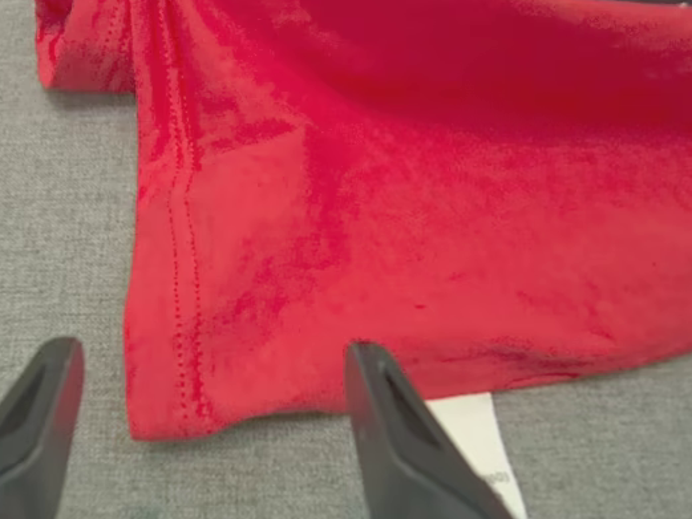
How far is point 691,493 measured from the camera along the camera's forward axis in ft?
0.52

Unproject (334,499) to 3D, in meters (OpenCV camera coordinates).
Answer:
(-0.002, 0.055, 0.146)

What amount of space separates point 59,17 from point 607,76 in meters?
0.17

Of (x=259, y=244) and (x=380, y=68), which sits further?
(x=380, y=68)

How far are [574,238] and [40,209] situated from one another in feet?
0.49

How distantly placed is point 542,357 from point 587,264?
0.03 meters

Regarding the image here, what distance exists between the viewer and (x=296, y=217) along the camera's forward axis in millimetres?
173

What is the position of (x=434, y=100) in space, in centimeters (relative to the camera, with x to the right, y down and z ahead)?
(2.4, -4.5, 20.0)

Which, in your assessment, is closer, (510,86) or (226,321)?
(226,321)

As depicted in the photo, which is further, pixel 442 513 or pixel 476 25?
pixel 476 25

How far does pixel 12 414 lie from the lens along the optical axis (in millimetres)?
77

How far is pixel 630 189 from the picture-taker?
0.651 ft

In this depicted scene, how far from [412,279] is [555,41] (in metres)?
0.07

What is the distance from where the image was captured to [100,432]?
5.73 inches

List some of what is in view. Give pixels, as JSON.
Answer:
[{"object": "white label", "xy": [488, 451]}]

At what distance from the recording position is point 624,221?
0.19 metres

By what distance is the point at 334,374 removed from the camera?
149 millimetres

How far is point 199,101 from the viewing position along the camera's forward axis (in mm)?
193
